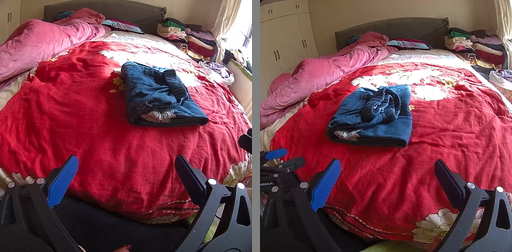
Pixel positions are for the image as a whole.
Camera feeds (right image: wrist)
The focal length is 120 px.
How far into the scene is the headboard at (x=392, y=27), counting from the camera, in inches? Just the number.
60.5
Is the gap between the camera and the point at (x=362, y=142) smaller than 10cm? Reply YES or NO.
NO.
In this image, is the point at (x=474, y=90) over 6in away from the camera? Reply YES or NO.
YES.
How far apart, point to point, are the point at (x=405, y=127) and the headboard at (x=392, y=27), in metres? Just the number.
2.148
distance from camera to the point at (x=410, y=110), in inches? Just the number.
12.2
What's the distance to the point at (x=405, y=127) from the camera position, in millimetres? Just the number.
244
